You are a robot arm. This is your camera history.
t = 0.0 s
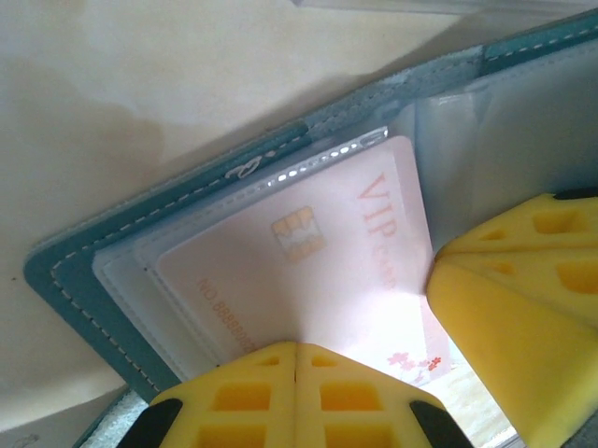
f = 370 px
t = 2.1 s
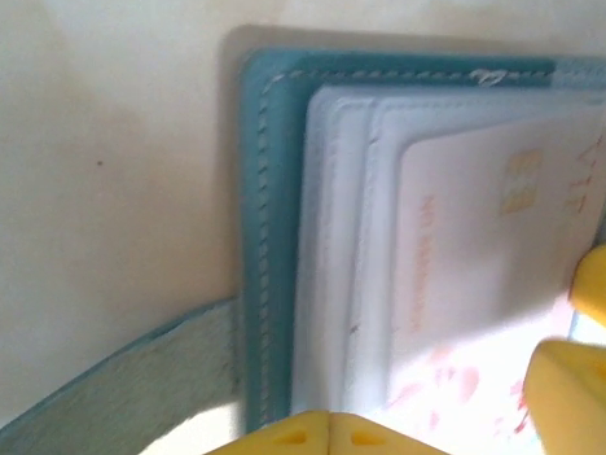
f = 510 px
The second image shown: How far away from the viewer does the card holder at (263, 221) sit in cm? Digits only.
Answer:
8.2
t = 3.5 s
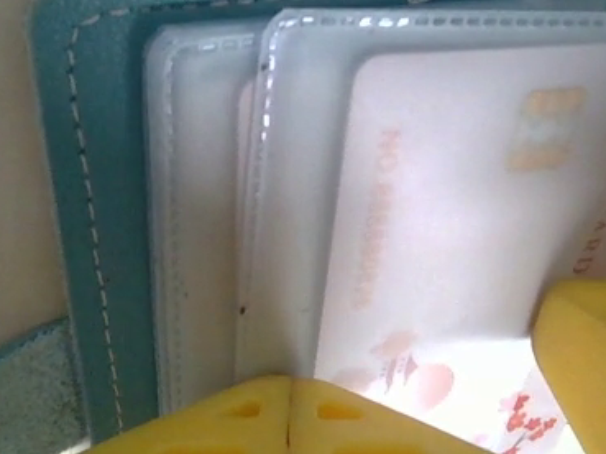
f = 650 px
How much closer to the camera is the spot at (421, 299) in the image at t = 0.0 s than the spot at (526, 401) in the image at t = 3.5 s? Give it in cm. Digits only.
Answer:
2.1
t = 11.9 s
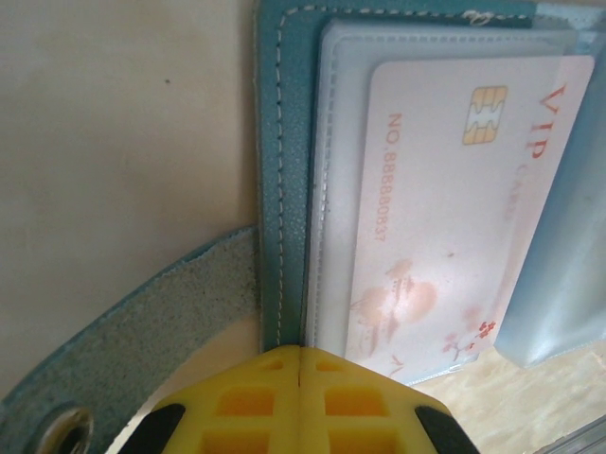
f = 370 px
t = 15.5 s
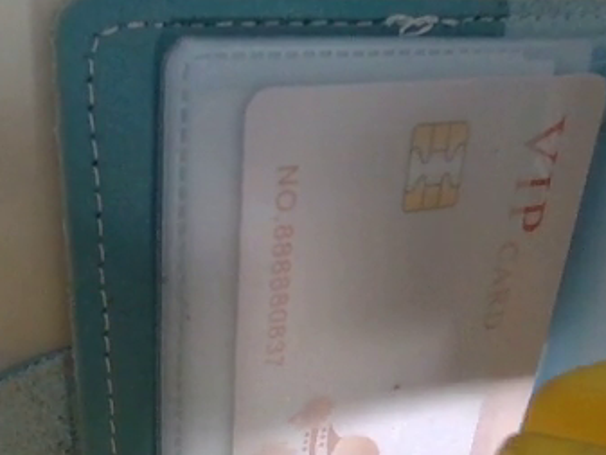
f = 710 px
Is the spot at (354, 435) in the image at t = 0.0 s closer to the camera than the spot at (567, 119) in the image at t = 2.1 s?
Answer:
Yes
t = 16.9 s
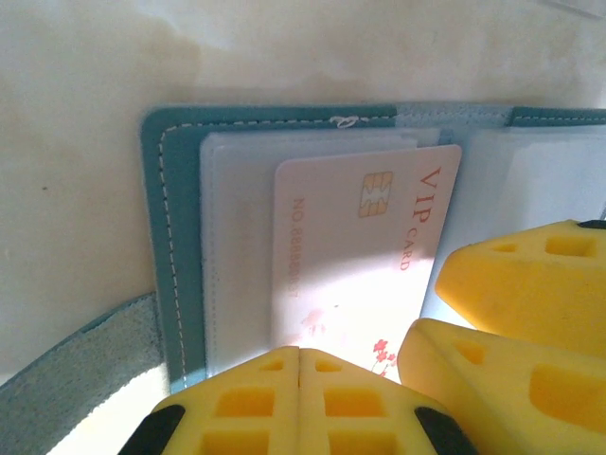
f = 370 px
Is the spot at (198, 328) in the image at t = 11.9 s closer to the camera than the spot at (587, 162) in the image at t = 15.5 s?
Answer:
Yes
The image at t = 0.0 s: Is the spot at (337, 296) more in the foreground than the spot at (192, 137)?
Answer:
No
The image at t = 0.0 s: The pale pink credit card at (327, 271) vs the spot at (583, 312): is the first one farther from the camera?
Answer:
Yes
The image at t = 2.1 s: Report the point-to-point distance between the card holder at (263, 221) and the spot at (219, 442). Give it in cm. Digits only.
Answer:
4.8
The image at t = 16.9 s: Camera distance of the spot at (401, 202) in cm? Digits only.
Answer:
9.8
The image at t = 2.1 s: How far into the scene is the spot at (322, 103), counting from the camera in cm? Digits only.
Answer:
7.4
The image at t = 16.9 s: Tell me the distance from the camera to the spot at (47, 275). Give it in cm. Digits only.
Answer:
7.4
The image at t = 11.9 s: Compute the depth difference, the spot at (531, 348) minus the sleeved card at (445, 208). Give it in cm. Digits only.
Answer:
3.8
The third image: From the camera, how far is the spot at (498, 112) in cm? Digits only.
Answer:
8.0
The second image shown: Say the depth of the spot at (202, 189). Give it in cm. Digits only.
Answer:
8.1
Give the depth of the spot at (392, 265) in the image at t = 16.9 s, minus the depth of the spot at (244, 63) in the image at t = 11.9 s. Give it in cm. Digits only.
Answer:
4.6
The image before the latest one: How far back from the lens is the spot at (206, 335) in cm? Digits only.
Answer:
8.7
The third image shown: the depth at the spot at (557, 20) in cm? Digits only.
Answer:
7.6
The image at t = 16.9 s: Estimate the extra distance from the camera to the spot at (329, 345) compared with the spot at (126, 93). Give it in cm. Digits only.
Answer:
4.4
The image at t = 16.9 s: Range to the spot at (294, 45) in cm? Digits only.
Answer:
7.6
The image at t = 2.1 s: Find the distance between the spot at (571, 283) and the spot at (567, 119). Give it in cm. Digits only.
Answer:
4.0
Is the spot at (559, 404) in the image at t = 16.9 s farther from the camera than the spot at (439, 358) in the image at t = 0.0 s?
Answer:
No
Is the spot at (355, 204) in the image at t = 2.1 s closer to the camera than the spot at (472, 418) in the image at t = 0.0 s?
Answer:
Yes
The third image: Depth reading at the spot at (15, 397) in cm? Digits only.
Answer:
8.1
